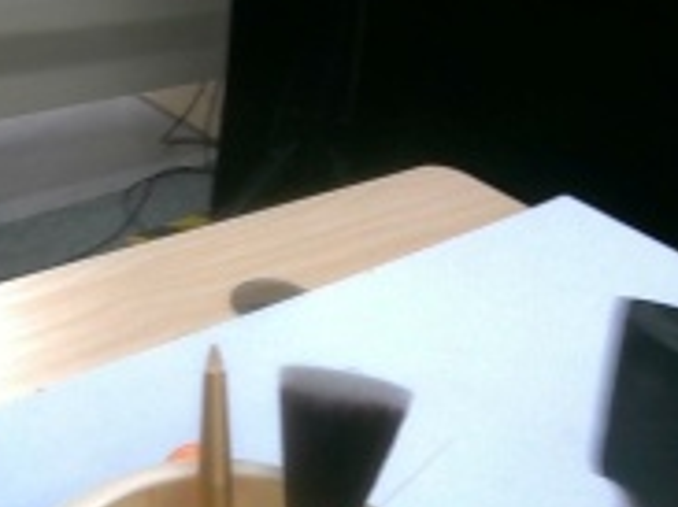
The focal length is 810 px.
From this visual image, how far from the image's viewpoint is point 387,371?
0.37 meters

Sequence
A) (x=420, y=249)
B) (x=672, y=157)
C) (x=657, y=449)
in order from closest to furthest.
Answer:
(x=657, y=449)
(x=420, y=249)
(x=672, y=157)

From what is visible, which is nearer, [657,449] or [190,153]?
[657,449]

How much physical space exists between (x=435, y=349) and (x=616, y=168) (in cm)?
81.9

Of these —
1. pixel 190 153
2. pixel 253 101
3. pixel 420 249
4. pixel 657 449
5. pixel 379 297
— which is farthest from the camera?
pixel 190 153

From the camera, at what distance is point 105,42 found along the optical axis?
1560mm

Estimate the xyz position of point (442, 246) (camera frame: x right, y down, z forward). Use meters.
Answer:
(0.057, -0.004, 0.485)

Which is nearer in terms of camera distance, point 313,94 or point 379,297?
point 379,297

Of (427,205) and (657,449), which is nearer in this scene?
(657,449)

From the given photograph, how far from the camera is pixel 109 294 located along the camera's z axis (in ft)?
1.33

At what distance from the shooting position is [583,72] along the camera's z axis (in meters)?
1.14

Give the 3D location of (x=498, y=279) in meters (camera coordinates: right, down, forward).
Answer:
(0.085, 0.015, 0.464)

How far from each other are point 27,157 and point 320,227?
1.43 metres

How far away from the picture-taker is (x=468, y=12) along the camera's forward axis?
125.6 centimetres

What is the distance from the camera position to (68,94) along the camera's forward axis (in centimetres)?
154.3

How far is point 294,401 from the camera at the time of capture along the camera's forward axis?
15.5cm

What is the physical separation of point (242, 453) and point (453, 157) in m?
1.09

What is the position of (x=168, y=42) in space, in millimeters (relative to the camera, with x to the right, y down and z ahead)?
(-363, -446, 1682)

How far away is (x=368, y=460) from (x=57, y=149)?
1.80 meters

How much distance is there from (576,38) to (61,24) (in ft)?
2.94

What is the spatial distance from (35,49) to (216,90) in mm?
593

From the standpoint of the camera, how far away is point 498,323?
16.74 inches

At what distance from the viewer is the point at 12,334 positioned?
36.0 cm
